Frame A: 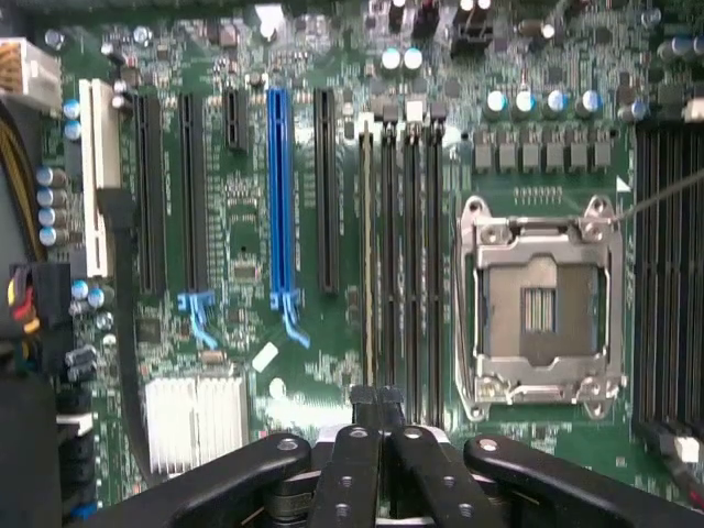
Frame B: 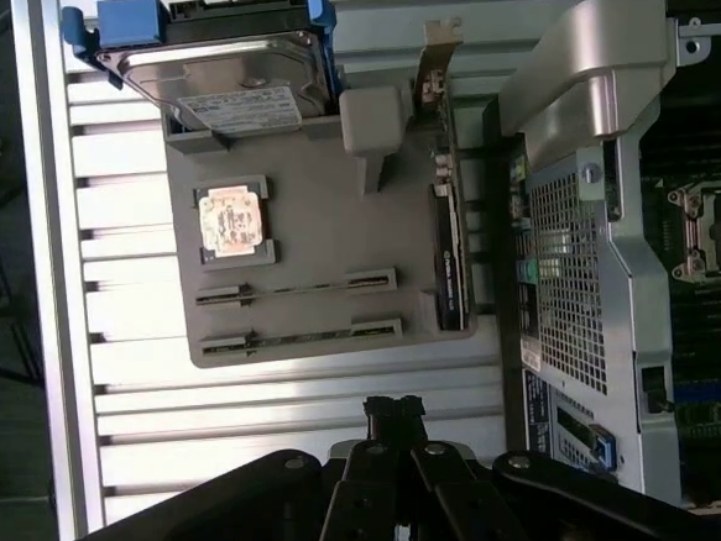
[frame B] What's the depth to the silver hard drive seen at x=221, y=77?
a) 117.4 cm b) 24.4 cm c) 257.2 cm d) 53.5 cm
b
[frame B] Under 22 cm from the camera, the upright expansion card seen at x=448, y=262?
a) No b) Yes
a
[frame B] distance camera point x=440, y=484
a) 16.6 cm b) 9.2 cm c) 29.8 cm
b
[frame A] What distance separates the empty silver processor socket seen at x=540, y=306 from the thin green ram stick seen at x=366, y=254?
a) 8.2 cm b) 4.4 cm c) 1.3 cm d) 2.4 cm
a
